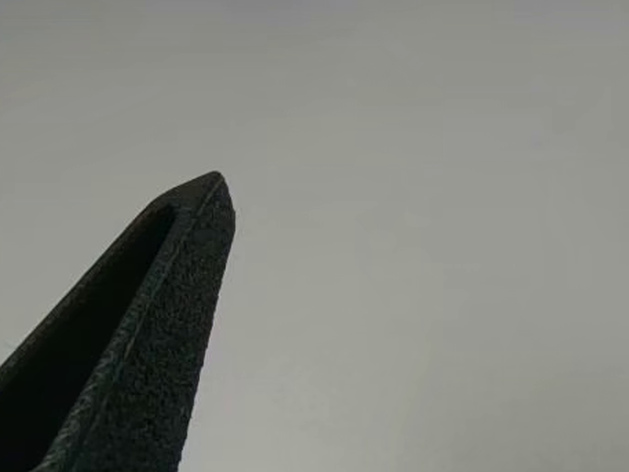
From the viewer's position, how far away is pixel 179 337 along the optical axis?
106mm

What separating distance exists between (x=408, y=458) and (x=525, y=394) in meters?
0.038

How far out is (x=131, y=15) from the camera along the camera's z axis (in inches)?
18.15

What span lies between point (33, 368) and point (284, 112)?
0.291 m

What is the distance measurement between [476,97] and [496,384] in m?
0.149

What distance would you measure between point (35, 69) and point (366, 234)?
19.9 centimetres

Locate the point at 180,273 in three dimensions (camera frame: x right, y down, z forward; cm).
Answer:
(-1.4, 0.4, 10.8)

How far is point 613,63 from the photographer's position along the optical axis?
36.5 centimetres

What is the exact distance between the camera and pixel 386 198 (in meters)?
0.325

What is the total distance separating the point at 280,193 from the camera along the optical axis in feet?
1.108

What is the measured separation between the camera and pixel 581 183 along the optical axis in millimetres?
312

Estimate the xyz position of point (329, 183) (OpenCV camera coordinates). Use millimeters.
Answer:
(7, -19, 337)

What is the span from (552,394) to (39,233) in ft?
0.638

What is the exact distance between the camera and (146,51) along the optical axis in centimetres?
43.1

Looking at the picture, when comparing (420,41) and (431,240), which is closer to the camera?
(431,240)

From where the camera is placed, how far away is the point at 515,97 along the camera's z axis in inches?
14.13

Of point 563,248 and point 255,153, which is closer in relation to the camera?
point 563,248

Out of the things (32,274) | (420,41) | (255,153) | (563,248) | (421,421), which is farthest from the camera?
(420,41)

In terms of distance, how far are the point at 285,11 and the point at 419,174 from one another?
0.488 feet

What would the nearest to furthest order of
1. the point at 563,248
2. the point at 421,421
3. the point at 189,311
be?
the point at 189,311, the point at 421,421, the point at 563,248

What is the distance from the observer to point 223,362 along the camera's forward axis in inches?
11.11

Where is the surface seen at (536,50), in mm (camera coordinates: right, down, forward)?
(98, -83, 382)

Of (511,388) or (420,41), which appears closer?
(511,388)
